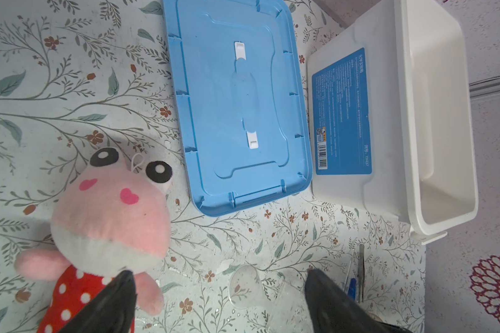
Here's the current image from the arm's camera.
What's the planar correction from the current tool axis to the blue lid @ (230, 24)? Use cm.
right: 1.6 / up: 12.3
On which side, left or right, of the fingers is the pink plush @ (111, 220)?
left
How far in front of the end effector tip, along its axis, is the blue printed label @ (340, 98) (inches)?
11.7
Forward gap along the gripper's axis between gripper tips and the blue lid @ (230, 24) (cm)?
33.6
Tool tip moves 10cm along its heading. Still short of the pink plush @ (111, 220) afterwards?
No.
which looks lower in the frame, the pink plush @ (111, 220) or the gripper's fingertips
The gripper's fingertips.
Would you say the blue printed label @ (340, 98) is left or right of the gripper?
right
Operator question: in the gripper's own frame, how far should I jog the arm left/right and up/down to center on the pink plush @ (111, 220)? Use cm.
left: 9.2 / down: 3.3
